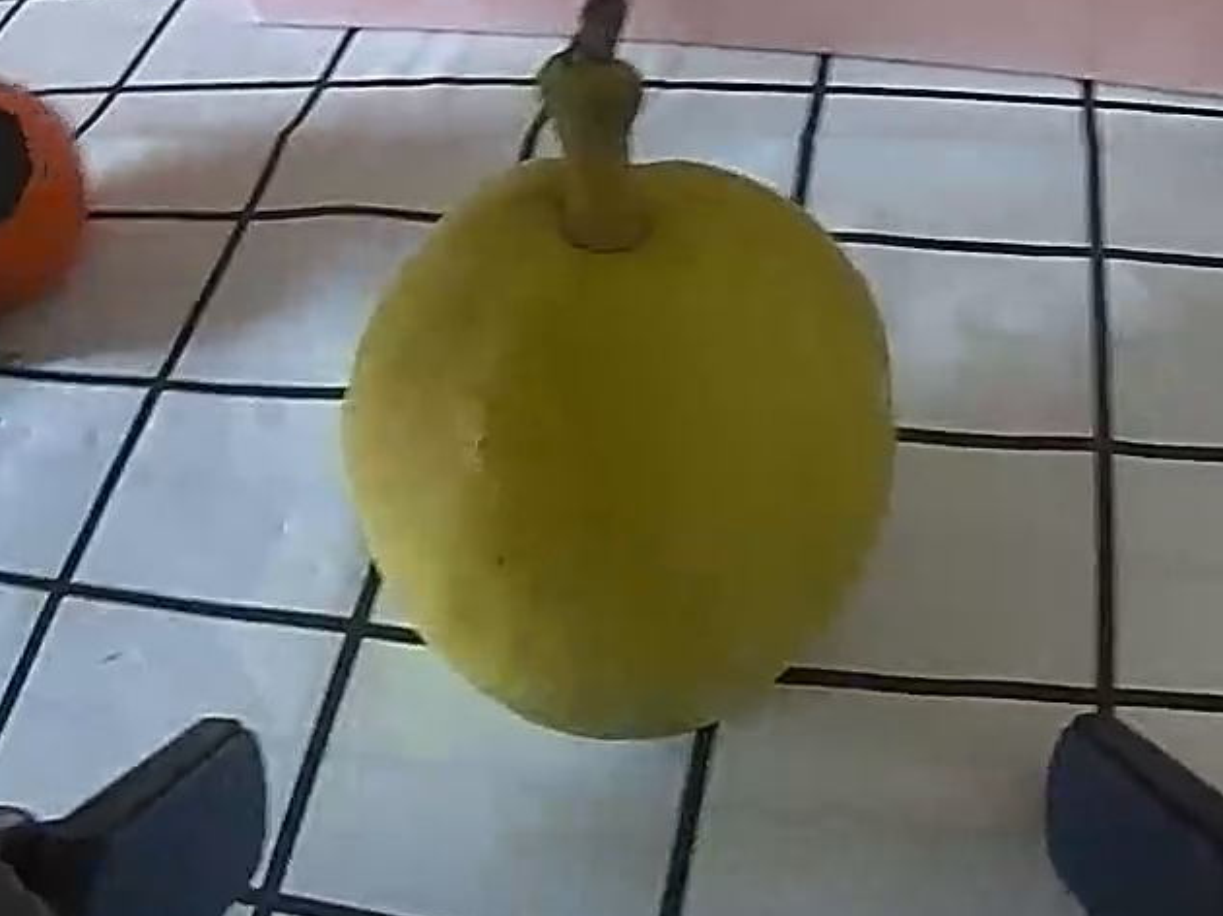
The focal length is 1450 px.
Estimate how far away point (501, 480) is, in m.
0.135
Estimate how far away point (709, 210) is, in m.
0.139
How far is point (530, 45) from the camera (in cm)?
26.9
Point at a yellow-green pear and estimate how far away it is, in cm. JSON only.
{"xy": [618, 451], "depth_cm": 13.2}
